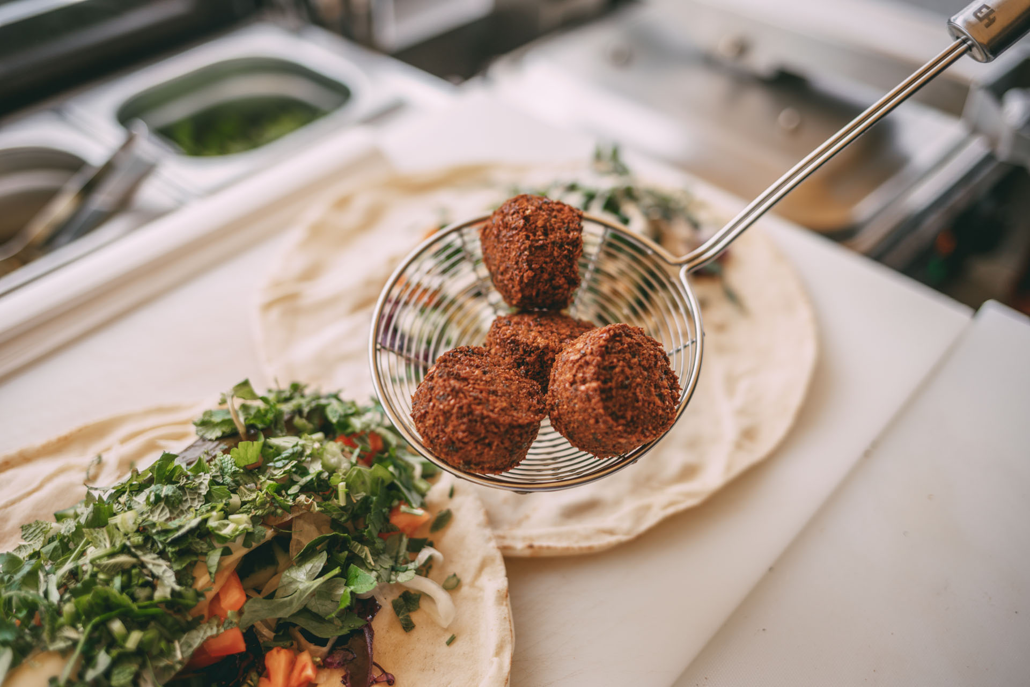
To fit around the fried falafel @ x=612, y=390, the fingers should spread 4.4cm.
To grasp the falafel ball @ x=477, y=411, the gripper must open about 4.1cm.
